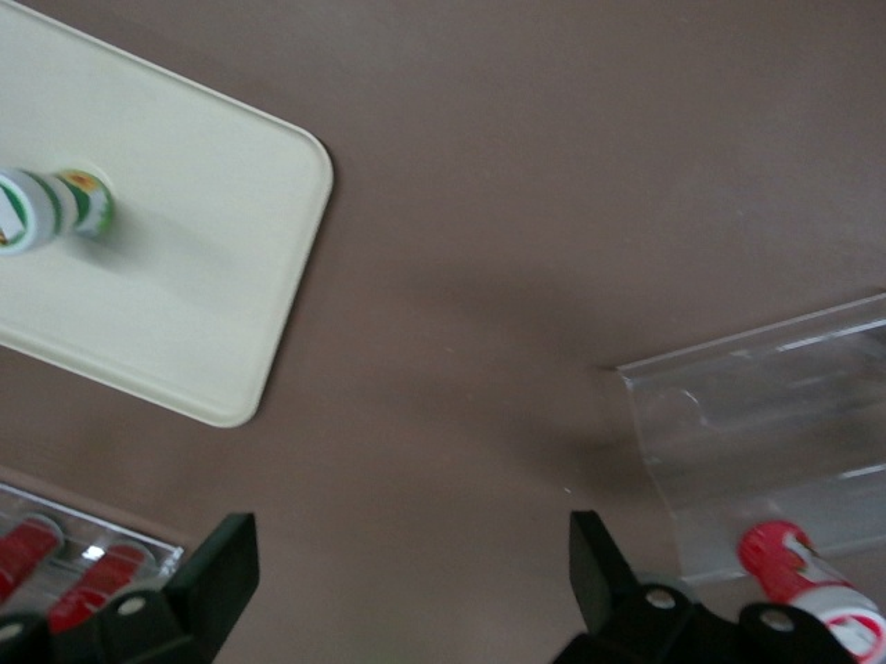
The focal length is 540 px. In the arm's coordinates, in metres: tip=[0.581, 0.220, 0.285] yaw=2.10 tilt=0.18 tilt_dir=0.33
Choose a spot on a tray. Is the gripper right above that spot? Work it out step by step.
Tray: pixel (168, 310)
Going straight down, the gripper lands at: (451, 289)
Gap right in the picture ≈ -0.241 m
Gap up in the picture ≈ -0.014 m
Picture right, in the arm's axes = (cos(yaw), sin(yaw)) = (cos(2.10), sin(2.10)) = (-0.505, 0.863)
Picture up, in the arm's axes = (-sin(yaw), cos(yaw)) = (-0.863, -0.505)
Move = gap right · picture right + gap up · picture up = -0.241 · (-0.505, 0.863) + (-0.014) · (-0.863, -0.505) = (0.134, -0.201) m
New position = tip + move = (0.581, 0.220) + (0.134, -0.201) = (0.715, 0.019) m
Distance to move = √(0.134² + (-0.201)²) = 0.242 m
Lined up (within 0.02 m)? 0.242 ≥ 0.02, so no
